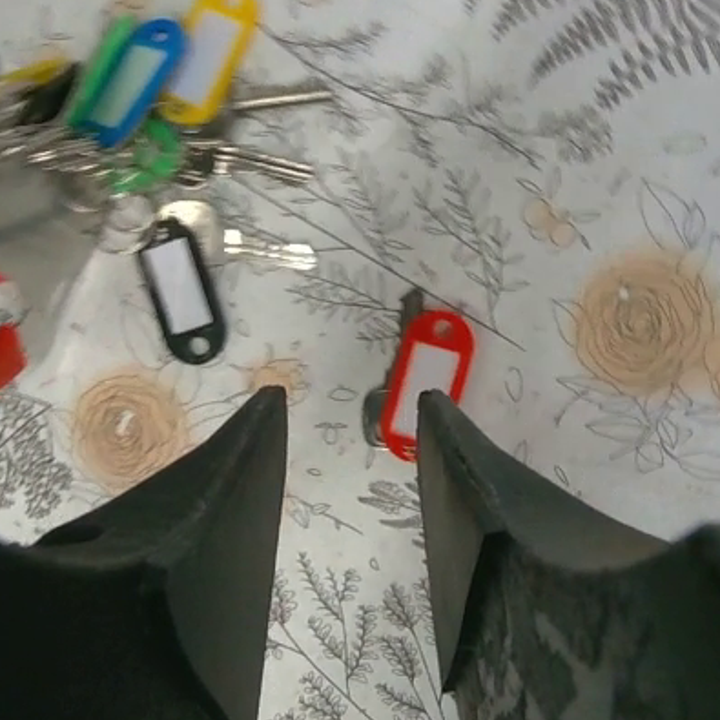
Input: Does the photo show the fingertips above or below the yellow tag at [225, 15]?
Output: below
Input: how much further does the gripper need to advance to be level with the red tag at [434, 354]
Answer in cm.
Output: 5.3
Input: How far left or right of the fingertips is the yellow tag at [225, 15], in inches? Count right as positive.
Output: -1.6
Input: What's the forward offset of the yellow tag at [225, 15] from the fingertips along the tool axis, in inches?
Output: 5.5
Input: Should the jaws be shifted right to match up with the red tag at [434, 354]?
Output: yes
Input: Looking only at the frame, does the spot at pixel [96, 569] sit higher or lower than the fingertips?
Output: lower
